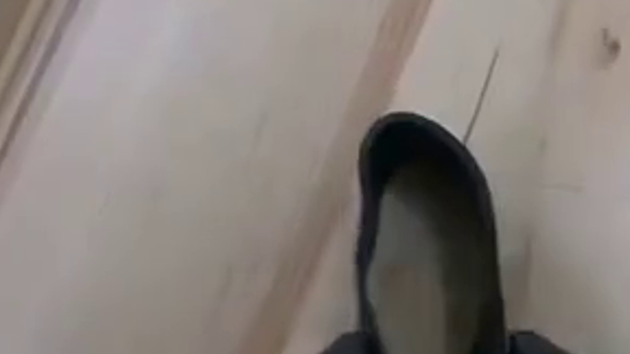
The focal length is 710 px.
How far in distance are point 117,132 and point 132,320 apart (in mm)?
36

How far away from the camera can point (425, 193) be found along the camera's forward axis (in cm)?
11.8

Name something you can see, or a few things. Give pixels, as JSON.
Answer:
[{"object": "small black rubber band", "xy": [425, 261]}]

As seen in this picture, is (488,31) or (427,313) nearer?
(427,313)

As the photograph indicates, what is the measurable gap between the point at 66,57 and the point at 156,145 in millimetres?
27

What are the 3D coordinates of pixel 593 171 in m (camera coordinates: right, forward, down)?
(0.048, 0.119, -0.001)

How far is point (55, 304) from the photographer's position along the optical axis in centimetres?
13.0

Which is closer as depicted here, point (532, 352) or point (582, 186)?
point (532, 352)

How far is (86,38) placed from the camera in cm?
14.6

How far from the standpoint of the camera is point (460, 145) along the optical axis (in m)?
0.12

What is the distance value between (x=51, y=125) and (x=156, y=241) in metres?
0.03

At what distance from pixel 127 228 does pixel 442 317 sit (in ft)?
0.20

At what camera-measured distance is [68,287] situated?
131 millimetres

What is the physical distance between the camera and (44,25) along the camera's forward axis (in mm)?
149

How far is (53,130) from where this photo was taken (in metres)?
0.14

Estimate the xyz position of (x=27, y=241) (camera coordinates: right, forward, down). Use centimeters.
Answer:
(-5.3, 13.5, 1.2)

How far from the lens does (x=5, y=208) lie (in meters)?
0.14
